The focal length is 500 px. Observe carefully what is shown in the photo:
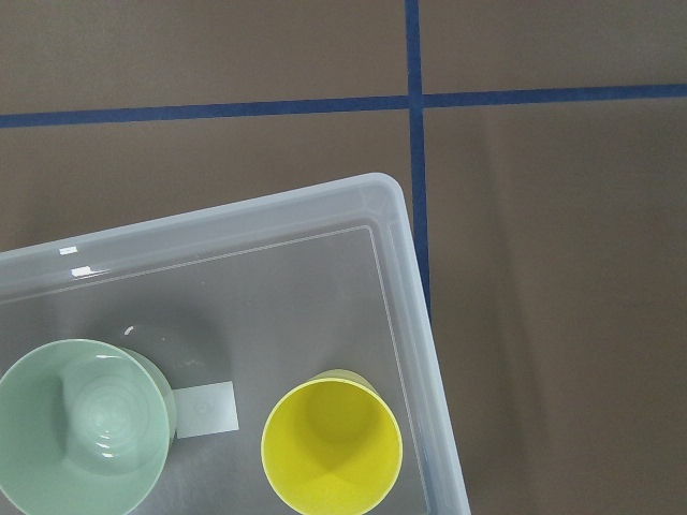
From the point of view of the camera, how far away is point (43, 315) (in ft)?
1.186

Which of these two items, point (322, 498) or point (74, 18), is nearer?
point (322, 498)

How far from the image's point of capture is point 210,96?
36.5 cm

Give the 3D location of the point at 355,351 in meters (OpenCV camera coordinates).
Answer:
(0.008, 0.065, 0.355)

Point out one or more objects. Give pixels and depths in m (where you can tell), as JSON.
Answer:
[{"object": "frosted bin", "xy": [269, 311], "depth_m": 0.358}, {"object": "yellow cup", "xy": [334, 444], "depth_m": 0.343}, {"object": "mint-green bowl", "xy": [79, 424], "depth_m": 0.350}, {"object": "box", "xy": [236, 220]}]

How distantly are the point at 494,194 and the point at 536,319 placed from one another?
9.3 cm

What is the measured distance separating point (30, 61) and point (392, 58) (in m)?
0.268

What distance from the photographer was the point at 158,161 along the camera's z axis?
365 mm

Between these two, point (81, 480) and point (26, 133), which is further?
point (26, 133)

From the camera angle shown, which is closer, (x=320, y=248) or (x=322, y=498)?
(x=322, y=498)

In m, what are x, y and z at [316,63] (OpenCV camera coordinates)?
(-0.020, -0.144, 0.365)

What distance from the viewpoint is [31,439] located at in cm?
33.5

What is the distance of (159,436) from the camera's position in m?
0.348

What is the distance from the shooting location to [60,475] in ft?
1.105

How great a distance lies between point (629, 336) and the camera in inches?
13.88

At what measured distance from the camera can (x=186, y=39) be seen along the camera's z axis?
367mm

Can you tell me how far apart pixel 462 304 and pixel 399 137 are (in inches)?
5.03

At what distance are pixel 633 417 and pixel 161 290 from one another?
0.347m
